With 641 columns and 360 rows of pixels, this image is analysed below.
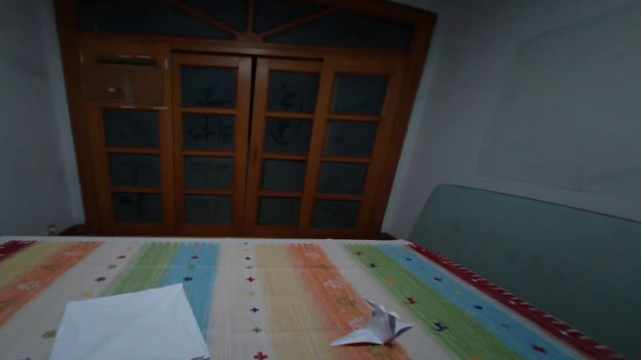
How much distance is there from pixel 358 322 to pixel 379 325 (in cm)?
5.6

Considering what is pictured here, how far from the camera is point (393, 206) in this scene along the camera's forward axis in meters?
2.63

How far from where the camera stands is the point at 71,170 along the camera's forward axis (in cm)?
177.9

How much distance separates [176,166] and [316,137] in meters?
1.20

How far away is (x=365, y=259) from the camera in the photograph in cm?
84.3

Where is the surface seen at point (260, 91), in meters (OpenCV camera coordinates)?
(-0.460, -0.874, 2.043)

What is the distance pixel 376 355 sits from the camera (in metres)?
0.45

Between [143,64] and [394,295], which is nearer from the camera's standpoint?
[394,295]

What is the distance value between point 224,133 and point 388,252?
5.638 ft

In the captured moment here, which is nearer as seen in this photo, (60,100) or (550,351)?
(550,351)

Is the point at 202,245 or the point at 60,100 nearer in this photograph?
the point at 202,245

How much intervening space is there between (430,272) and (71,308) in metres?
0.86

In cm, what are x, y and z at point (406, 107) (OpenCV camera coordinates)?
(61.8, -73.0, 235.1)

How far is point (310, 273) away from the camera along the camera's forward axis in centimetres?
69.6

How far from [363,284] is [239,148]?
5.830ft

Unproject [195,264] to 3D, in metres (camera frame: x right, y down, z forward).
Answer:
(-0.327, 0.299, 0.649)

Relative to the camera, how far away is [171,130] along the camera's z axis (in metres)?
1.96

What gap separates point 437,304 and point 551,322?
0.23m

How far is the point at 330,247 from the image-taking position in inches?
35.20

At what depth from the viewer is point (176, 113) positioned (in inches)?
75.66

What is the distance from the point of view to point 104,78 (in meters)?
1.66

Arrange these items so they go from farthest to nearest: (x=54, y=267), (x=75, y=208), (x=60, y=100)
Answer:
(x=75, y=208) > (x=60, y=100) > (x=54, y=267)

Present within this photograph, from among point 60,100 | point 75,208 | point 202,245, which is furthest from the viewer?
point 75,208
